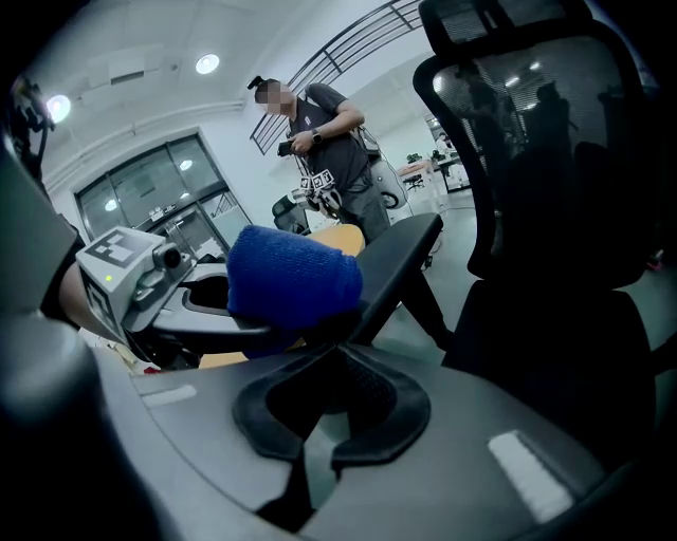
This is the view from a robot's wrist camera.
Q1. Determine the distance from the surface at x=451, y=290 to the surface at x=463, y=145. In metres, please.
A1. 1.049 metres.

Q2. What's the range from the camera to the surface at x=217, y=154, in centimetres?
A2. 291.5 centimetres.

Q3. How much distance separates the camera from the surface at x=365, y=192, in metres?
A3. 0.746 metres.

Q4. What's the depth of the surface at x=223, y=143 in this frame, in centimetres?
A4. 297.8 centimetres.

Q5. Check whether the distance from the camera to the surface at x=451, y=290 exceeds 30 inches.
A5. Yep.

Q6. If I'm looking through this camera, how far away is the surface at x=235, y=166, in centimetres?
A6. 325.7 centimetres.

